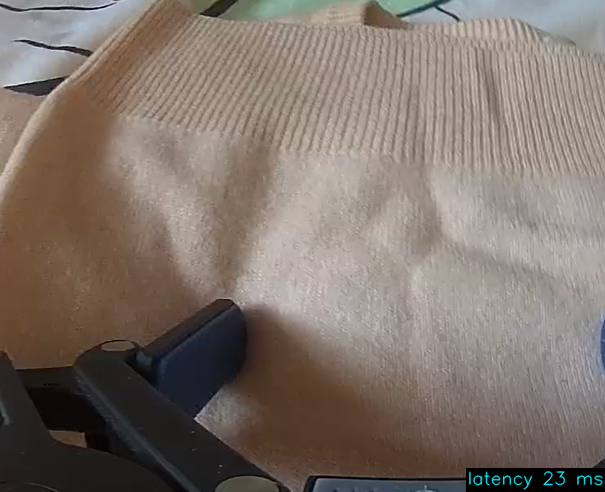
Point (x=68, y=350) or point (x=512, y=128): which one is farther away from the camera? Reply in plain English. Point (x=512, y=128) is further away.
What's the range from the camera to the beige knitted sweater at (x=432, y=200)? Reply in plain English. Approximately 16.7 cm.
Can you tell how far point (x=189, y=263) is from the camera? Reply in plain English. About 15.3 cm from the camera.
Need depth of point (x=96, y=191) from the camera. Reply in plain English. That's 15.6 cm.
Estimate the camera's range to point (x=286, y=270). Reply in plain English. Roughly 15.4 cm from the viewpoint.
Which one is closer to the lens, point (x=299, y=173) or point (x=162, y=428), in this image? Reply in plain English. Point (x=162, y=428) is in front.
